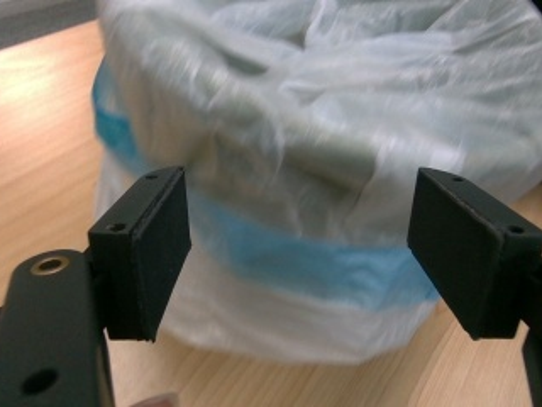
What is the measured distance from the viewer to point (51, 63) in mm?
397

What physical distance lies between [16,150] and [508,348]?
453 mm

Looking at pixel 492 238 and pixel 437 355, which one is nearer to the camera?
pixel 492 238

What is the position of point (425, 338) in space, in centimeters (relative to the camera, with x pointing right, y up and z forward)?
(12.4, -10.8, 29.1)

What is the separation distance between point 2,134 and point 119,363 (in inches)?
9.30

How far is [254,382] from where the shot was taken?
25.2cm

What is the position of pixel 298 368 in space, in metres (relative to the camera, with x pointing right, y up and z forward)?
(0.020, -0.118, 0.262)

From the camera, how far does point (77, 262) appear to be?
0.233ft

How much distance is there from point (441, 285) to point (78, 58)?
447 mm

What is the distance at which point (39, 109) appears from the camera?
35.7 cm

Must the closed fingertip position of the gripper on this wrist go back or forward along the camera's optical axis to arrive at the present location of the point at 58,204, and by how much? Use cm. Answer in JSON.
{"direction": "forward", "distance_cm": 19.5}

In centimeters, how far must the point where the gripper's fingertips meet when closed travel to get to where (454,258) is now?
4.6

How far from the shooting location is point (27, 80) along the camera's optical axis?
0.377 metres

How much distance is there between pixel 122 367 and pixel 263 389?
9.5 cm

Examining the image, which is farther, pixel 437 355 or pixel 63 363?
pixel 437 355

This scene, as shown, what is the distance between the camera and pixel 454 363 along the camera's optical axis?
28.2 cm

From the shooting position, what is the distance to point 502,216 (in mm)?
78

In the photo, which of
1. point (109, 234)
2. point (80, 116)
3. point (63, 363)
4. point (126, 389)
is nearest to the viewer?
point (63, 363)

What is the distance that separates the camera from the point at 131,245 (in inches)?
2.84

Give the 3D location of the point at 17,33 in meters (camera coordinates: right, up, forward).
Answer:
(-0.934, 0.629, 1.367)

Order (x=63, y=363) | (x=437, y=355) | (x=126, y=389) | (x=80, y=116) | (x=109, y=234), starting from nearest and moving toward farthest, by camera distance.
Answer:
(x=63, y=363) < (x=109, y=234) < (x=126, y=389) < (x=437, y=355) < (x=80, y=116)

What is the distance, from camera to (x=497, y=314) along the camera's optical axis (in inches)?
3.01

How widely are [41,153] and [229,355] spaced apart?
0.791ft

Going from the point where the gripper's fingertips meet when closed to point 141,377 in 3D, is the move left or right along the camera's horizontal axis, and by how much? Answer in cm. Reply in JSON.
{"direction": "left", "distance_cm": 9.2}

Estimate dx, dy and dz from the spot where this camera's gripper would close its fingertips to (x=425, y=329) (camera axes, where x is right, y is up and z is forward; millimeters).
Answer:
(119, -107, 187)

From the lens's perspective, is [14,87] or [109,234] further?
[14,87]
